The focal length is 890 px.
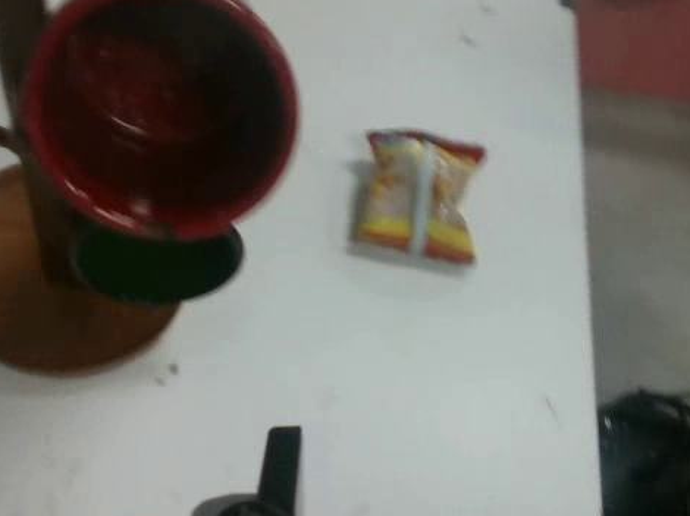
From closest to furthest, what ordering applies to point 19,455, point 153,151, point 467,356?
point 153,151
point 19,455
point 467,356

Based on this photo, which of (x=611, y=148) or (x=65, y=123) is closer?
(x=65, y=123)

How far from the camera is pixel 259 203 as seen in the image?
34.9 cm

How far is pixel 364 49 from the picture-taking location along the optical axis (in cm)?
67.1

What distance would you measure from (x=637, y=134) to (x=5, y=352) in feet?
3.588

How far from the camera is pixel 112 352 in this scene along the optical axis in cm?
51.9

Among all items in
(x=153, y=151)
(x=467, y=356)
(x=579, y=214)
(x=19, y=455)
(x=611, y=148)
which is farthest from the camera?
(x=611, y=148)

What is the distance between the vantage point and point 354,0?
69.0cm

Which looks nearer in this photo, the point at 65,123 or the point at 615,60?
the point at 65,123

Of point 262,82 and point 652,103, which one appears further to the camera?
point 652,103

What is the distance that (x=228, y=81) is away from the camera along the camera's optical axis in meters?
0.400

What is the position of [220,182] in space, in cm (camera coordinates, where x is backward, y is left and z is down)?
(-38.0, 5.3, -3.2)

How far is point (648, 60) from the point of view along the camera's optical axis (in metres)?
1.340

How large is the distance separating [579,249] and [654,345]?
2.098ft

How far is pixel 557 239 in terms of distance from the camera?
2.052 ft

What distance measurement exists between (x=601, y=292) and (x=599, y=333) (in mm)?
62

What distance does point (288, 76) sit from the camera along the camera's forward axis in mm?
324

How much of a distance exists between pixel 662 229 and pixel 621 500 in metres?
0.488

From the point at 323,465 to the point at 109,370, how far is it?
138 millimetres

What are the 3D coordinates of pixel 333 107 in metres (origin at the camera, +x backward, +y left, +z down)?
(-0.642, 0.008, -0.108)

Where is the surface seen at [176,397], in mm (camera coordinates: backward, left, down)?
(-523, 99, 83)

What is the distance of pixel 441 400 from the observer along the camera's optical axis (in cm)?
55.3

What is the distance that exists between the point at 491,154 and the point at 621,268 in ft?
2.185
